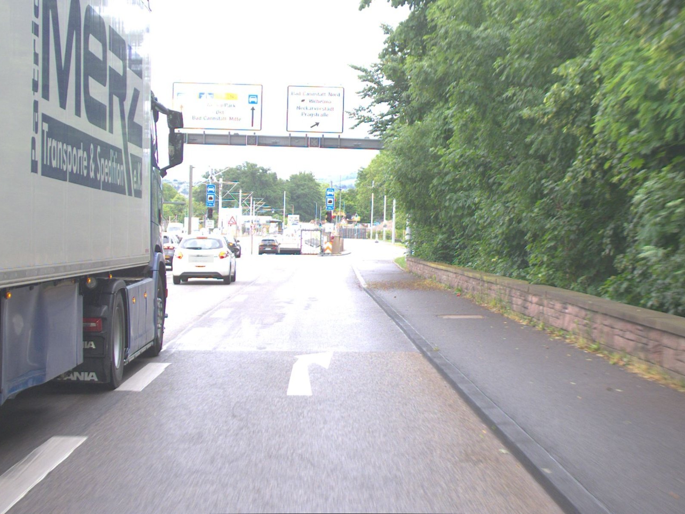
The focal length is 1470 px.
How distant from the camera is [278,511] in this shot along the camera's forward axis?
26.5 ft

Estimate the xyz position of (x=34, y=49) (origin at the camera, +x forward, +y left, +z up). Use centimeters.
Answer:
(937, 197, 132)

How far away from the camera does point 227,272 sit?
4174 centimetres

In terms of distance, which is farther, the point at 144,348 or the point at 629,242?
the point at 629,242

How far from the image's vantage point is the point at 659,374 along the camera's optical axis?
1468cm

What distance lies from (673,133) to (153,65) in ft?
20.0

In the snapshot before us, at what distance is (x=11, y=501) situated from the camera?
8.22 metres

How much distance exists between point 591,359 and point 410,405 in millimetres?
4346

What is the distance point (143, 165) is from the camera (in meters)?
14.5

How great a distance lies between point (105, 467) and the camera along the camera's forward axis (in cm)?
937

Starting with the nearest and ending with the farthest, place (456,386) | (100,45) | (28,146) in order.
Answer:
(28,146), (100,45), (456,386)

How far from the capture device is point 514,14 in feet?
79.8

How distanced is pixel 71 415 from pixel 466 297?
65.8 feet

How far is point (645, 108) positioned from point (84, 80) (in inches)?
327

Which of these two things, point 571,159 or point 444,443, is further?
point 571,159

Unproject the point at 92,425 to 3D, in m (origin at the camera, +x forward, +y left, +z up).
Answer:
(11.37, 1.94, -1.30)

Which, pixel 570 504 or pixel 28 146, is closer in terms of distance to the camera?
pixel 570 504

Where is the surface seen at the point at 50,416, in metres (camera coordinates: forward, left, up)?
(11.94, 2.38, -1.29)

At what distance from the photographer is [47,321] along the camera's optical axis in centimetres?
1017

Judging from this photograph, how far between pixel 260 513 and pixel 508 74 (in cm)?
1896

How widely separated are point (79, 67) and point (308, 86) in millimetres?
56295

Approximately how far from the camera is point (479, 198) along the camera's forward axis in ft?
119

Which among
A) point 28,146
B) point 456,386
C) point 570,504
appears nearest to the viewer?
point 570,504
